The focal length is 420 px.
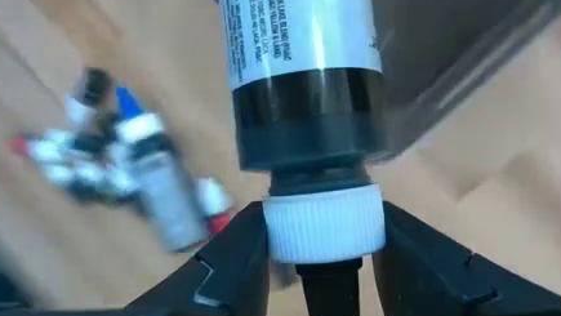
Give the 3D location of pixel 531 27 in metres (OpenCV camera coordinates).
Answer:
(0.123, -0.064, 0.201)

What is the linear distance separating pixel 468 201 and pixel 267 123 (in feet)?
0.612

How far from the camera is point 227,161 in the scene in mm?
298

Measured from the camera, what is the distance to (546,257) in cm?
22.7

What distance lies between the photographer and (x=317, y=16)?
88 millimetres

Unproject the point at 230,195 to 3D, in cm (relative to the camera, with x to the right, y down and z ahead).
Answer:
(-3.6, 2.7, 30.4)

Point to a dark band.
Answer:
(310, 116)

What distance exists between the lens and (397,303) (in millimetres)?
87

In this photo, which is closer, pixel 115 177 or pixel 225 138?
pixel 225 138

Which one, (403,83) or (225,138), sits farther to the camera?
(225,138)

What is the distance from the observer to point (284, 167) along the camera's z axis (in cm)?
9.0

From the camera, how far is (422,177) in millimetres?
244

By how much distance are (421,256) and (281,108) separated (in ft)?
0.130

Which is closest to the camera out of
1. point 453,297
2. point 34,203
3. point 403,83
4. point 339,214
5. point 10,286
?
point 453,297

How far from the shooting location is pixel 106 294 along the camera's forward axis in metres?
0.394

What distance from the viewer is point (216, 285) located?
0.211ft

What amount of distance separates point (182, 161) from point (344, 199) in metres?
0.244

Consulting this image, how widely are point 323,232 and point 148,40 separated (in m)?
0.255
